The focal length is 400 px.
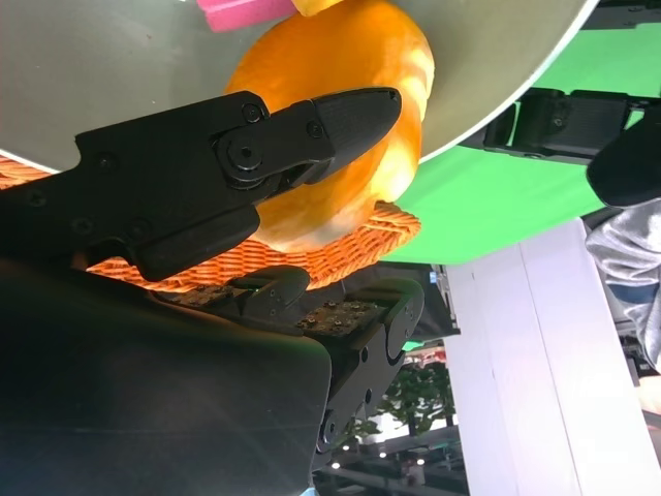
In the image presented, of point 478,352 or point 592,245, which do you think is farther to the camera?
point 478,352

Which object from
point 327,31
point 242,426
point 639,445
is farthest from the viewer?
point 639,445

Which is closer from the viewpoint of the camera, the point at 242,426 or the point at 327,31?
the point at 242,426

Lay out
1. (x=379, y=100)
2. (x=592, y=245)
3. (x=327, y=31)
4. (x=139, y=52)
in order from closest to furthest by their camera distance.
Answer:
(x=379, y=100) < (x=327, y=31) < (x=139, y=52) < (x=592, y=245)

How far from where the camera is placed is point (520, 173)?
0.399 metres

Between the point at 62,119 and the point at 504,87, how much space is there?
16.8 cm

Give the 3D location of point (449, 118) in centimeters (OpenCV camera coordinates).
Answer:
(4.8, -5.5, 17.0)

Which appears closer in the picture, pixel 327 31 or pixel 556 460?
pixel 327 31

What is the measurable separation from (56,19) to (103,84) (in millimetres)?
26

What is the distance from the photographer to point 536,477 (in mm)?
2132

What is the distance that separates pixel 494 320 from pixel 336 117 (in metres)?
2.505

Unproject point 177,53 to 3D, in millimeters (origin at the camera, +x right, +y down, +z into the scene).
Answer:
(-73, -89, 183)

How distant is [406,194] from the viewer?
1.367 ft

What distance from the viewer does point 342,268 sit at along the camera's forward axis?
1.247ft

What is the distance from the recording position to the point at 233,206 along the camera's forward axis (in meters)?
0.080

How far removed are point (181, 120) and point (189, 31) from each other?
0.135 m

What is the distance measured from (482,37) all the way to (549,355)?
232.7 cm

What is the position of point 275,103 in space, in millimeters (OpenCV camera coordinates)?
(-21, -51, 141)

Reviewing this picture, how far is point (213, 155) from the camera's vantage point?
78 mm

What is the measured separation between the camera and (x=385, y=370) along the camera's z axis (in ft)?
0.368

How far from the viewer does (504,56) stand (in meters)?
0.147

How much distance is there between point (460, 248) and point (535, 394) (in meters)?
1.942

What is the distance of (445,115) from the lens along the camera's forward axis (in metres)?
0.172
